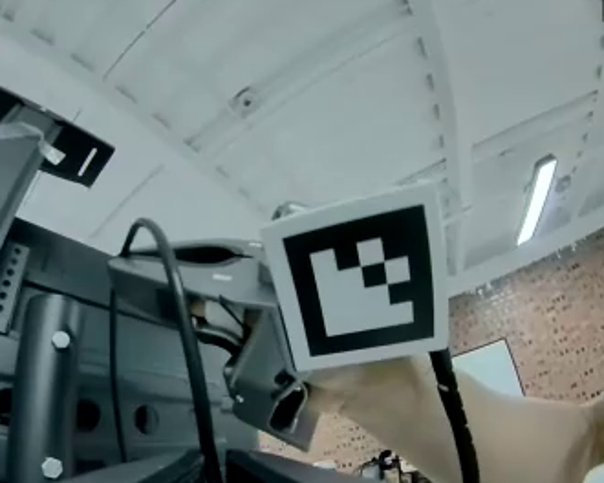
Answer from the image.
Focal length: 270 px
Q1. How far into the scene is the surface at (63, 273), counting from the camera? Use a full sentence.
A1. As far as I can tell, the surface at (63, 273) is 28.9 centimeters from the camera.

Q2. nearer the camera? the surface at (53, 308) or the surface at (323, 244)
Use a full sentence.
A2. Of the surface at (53, 308) and the surface at (323, 244), the lower depth value goes to the surface at (323, 244).

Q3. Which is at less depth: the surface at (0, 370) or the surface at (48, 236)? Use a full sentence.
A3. Of the surface at (0, 370) and the surface at (48, 236), the shallower in depth is the surface at (0, 370).

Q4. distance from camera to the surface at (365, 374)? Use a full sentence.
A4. The scene depth at the surface at (365, 374) is 14.9 centimeters.

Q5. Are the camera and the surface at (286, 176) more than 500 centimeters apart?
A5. No

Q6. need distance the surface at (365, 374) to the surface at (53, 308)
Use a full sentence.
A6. In the real scene, the surface at (365, 374) and the surface at (53, 308) are separated by 22.2 centimeters, point to point.

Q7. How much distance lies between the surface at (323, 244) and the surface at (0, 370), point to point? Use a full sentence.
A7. The straight-line distance between the surface at (323, 244) and the surface at (0, 370) is 24.7 centimeters.

